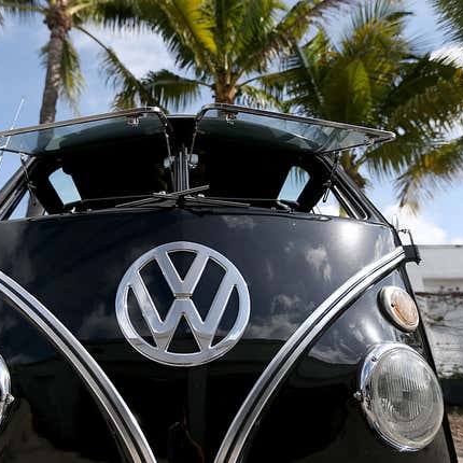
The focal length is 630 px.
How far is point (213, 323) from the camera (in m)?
1.362
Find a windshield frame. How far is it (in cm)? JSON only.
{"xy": [296, 118], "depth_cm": 174.8}
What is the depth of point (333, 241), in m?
1.560
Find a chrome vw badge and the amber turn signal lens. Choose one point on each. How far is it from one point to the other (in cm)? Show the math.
Chrome vw badge: at (182, 306), depth ≈ 137.5 cm
Amber turn signal lens: at (398, 307), depth ≈ 149.4 cm
Difference across the image ≈ 51.7 cm
Depth difference = 149.4 - 137.5 = 11.9 cm
Total distance = √(difference across the image² + depth difference²) = √(51.7² + 11.9²) = 53.1 cm
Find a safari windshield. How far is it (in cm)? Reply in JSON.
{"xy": [180, 156], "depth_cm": 208.2}
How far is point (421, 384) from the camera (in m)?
1.356
